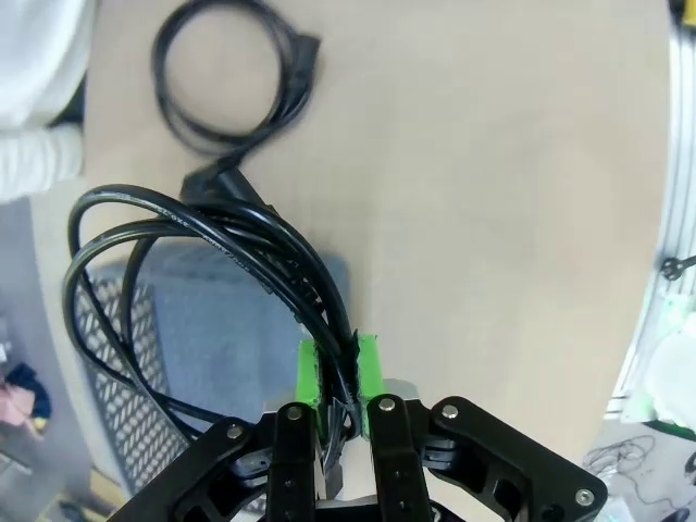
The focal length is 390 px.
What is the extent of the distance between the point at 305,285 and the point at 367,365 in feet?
0.114

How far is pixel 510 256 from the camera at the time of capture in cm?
33.4

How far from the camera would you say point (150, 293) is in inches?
14.58

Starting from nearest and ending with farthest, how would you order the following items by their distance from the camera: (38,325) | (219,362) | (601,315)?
(601,315)
(219,362)
(38,325)

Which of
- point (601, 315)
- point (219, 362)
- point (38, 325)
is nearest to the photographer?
point (601, 315)

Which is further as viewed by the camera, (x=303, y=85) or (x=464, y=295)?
(x=464, y=295)

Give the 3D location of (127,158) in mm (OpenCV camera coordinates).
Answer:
(-220, -108, 342)

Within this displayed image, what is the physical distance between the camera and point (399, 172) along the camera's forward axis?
0.323m

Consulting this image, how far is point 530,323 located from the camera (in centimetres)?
35.0

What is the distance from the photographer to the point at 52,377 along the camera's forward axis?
1.633m

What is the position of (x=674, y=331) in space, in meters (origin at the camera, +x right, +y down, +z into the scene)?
(0.510, 0.101, 0.460)

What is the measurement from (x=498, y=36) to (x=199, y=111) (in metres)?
0.272

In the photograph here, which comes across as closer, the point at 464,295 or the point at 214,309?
the point at 464,295

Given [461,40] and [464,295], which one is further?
[464,295]

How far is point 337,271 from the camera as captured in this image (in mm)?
347

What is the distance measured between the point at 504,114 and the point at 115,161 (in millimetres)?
371

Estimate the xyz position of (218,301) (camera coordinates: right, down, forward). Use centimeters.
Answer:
(-12.7, 3.4, 37.1)

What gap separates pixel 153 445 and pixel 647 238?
56.9cm

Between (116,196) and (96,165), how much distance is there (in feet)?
1.005

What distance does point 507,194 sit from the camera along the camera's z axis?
1.045 ft

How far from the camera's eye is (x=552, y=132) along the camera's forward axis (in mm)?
298

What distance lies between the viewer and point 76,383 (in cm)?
160.5

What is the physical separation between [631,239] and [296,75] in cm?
34.1
